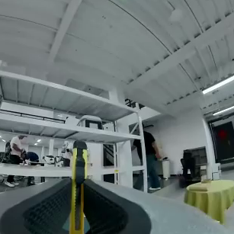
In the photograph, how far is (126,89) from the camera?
2.819m

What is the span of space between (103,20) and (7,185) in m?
4.277

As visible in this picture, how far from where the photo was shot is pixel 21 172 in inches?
22.47

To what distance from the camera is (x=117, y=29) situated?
155.2 centimetres

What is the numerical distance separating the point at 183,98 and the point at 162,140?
76.80 inches

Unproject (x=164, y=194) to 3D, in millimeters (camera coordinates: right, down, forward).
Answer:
(1255, 1789, 2506)

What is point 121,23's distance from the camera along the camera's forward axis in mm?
1462

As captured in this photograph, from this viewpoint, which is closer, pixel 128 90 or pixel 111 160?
pixel 128 90

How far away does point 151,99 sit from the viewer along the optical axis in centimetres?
356.5

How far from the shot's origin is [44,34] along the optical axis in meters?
1.275

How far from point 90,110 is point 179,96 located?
3.106 meters

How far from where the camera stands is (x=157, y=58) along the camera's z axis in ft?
7.197

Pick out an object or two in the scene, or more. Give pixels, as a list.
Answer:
- slim yellow utility knife [78, 195]

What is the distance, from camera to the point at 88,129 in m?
1.119

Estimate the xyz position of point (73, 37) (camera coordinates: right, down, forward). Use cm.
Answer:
(-57.7, -124.5, 148.5)

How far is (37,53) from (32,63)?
0.605 ft

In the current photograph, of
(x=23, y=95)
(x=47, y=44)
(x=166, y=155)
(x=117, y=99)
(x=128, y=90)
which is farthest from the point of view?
(x=166, y=155)

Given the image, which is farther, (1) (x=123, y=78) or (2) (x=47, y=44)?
(1) (x=123, y=78)
